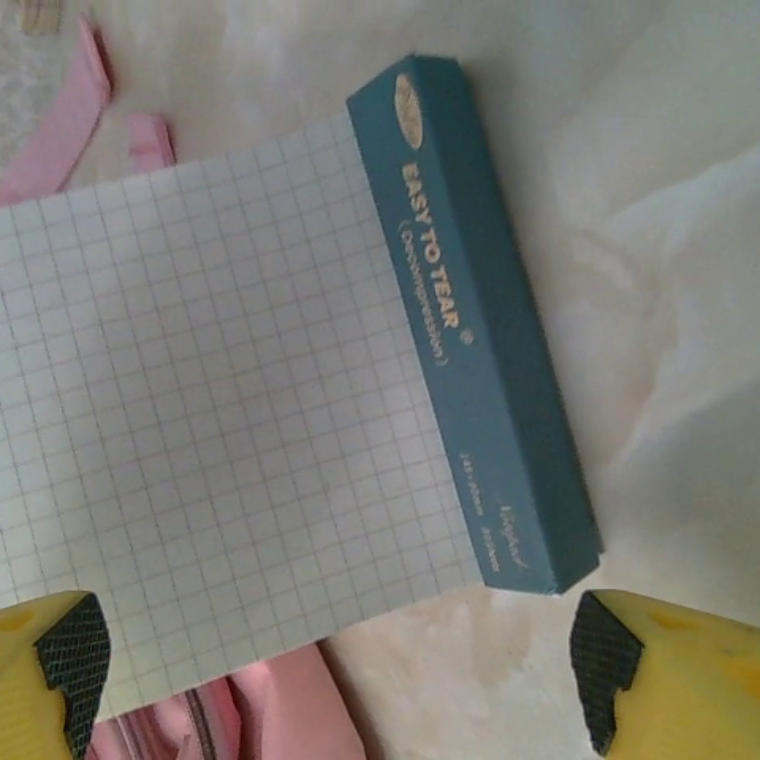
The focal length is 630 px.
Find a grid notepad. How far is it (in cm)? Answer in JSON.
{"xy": [141, 391], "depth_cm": 11.6}
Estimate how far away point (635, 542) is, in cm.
10.4
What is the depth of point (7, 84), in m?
0.327
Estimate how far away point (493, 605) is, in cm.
13.6
